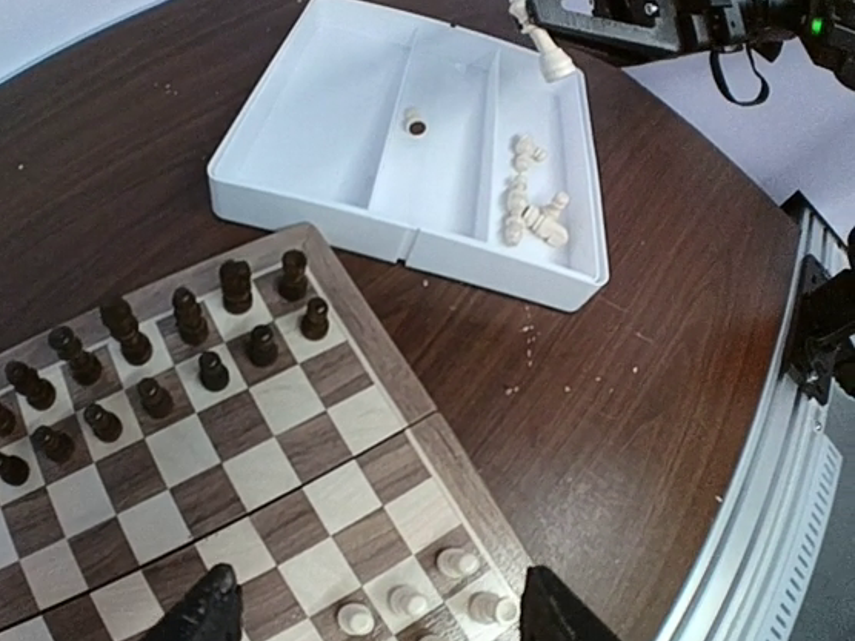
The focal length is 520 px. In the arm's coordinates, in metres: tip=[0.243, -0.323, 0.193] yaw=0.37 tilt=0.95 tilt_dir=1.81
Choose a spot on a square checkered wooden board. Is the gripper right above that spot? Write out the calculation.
Square checkered wooden board: at (43, 548)
Going straight down, the gripper lands at: (325, 590)
Error right in the picture ≈ -0.145 m
Error up in the picture ≈ 0.003 m
Picture right, in the arm's axes = (cos(yaw), sin(yaw)) = (cos(0.37), sin(0.37)) = (0.932, 0.362)
Picture up, in the arm's axes = (-sin(yaw), cos(yaw)) = (-0.362, 0.932)
Move = error right × picture right + error up × picture up = -0.145 × (0.932, 0.362) + 0.003 × (-0.362, 0.932) = (-0.136, -0.050) m
New position = tip + move = (0.243, -0.323) + (-0.136, -0.050) = (0.107, -0.373) m
Distance to move = √((-0.136)² + (-0.050)²) = 0.145 m
Lined up (within 0.02 m)? 0.145 ≥ 0.02, so no
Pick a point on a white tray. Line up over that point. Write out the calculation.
White tray: at (320, 149)
Going straight down, the gripper lands at: (325, 590)
Error right in the picture ≈ -0.019 m
Error up in the picture ≈ 0.302 m
Picture right, in the arm's axes = (cos(yaw), sin(yaw)) = (cos(0.37), sin(0.37)) = (0.932, 0.362)
Picture up, in the arm's axes = (-sin(yaw), cos(yaw)) = (-0.362, 0.932)
Move = error right × picture right + error up × picture up = -0.019 × (0.932, 0.362) + 0.302 × (-0.362, 0.932) = (-0.127, 0.275) m
New position = tip + move = (0.243, -0.323) + (-0.127, 0.275) = (0.116, -0.048) m
Distance to move = √((-0.127)² + 0.275²) = 0.303 m
Lined up before the move (within 0.02 m)? 0.303 ≥ 0.02, so no
